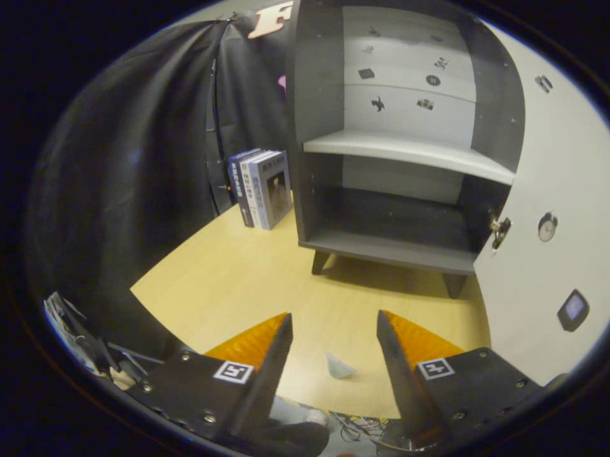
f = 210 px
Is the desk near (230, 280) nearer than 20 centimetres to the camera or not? no
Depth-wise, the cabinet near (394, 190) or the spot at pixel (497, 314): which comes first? spot at pixel (497, 314)
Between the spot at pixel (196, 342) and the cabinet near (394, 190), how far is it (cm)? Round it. 63
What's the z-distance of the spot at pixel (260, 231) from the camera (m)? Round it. 0.61
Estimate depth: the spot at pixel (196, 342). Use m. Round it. 0.31
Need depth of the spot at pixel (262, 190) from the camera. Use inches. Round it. 22
